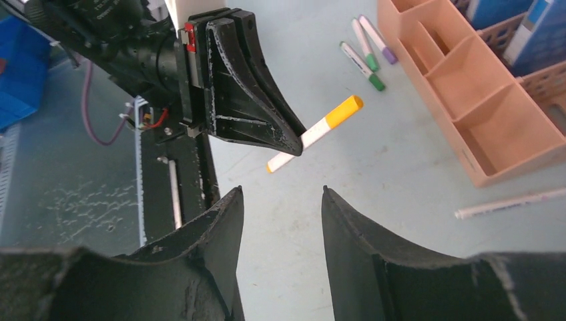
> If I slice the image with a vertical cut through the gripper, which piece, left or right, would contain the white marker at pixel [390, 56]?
right
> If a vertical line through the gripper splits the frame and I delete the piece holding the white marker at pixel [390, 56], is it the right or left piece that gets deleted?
right
